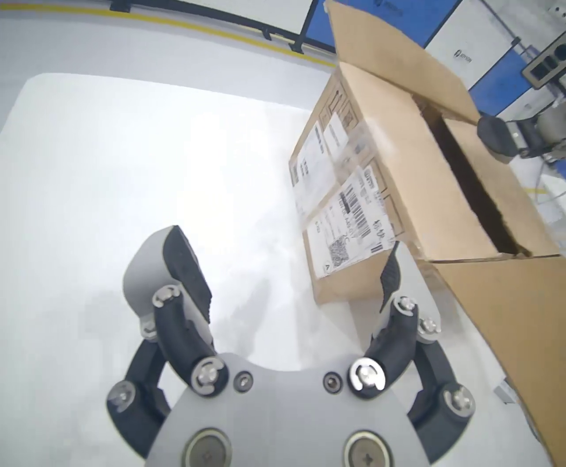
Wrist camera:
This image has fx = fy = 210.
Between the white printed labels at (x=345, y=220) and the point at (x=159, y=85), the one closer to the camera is the white printed labels at (x=345, y=220).
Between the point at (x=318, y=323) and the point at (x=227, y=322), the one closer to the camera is the point at (x=227, y=322).
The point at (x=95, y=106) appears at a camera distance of 27.5 cm.
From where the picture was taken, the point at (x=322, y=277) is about 25.8 cm away.
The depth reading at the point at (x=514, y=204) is 25.5 cm.
